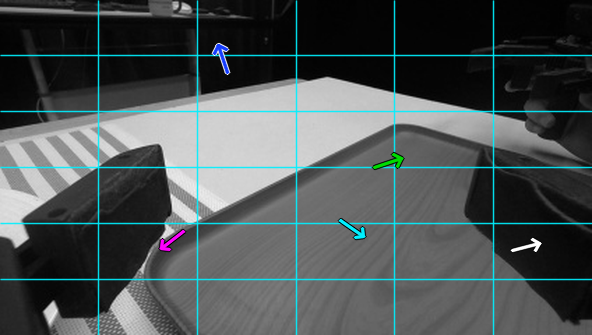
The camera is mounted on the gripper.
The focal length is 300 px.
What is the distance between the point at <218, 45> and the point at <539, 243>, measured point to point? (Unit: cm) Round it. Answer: 176
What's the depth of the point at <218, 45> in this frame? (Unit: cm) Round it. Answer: 162
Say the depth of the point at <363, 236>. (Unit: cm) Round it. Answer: 22
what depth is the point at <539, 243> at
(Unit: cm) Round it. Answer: 6
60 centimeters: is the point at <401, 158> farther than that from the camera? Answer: no
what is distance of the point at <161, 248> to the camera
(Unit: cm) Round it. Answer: 18
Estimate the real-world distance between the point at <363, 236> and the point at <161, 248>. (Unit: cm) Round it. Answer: 14
